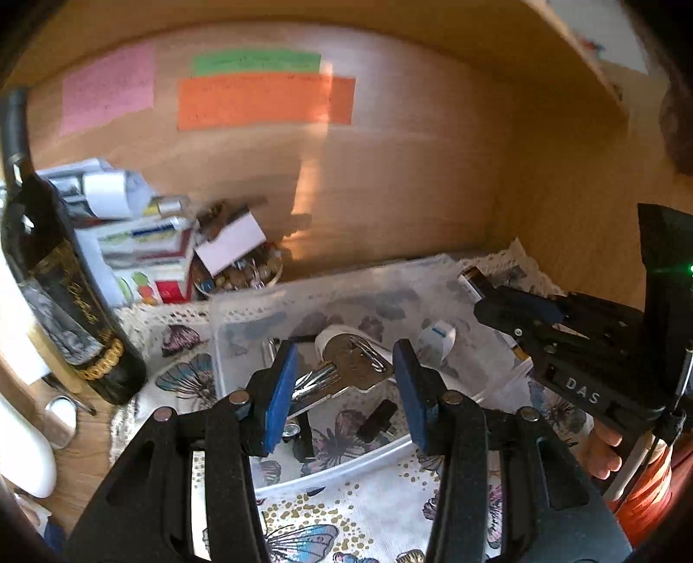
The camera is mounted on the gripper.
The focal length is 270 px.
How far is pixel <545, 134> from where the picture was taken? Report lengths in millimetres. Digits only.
293
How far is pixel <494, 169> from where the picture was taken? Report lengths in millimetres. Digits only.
390
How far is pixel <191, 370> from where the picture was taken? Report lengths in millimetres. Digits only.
206
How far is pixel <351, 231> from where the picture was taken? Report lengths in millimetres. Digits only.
379
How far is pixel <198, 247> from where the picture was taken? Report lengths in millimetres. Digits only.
237
